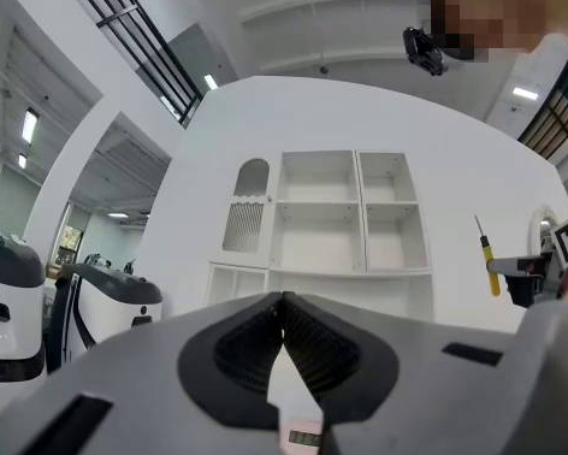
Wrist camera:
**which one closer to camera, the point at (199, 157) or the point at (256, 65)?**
The point at (199, 157)

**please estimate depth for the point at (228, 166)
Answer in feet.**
About 4.7 ft

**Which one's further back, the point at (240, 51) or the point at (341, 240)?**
The point at (240, 51)

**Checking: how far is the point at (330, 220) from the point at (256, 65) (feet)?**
About 16.5 ft

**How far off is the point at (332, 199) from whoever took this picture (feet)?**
About 3.5 ft

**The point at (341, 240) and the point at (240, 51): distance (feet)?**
About 14.9 ft

